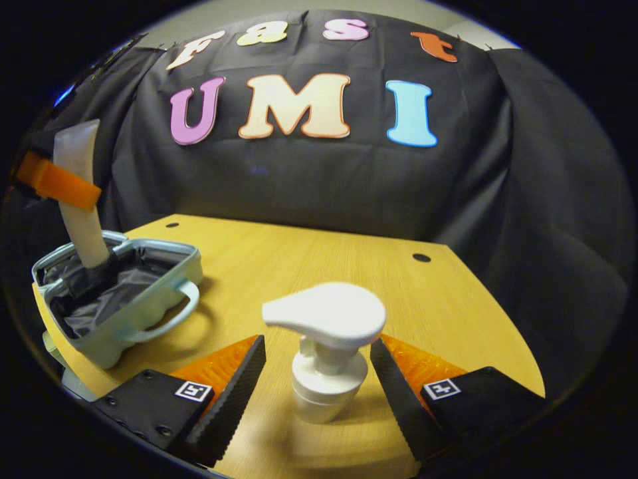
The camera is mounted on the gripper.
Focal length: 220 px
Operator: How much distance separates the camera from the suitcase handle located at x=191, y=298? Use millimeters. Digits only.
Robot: 265
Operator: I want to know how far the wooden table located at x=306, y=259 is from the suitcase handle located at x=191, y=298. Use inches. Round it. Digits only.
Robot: 12
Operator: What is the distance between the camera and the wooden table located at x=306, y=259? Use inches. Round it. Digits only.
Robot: 21
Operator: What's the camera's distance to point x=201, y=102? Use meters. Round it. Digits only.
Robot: 0.60
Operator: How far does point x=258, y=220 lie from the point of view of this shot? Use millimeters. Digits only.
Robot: 781
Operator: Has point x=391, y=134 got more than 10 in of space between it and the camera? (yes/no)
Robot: Yes
